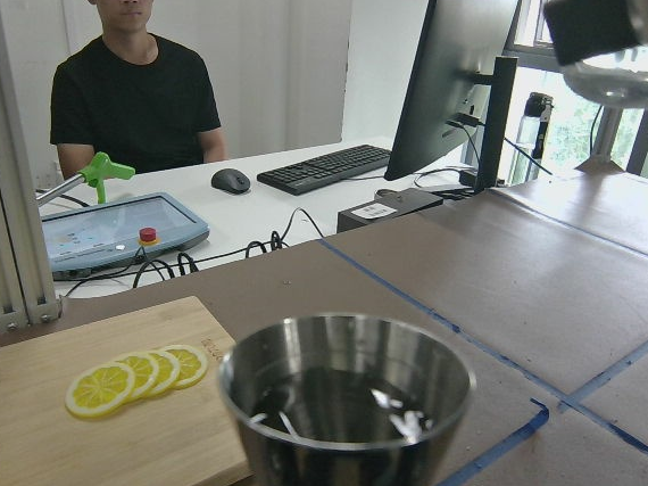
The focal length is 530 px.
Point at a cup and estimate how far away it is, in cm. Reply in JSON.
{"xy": [346, 406], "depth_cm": 13.8}
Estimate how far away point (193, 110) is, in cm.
159.2
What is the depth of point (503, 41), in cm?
112.8
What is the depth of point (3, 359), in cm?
48.9
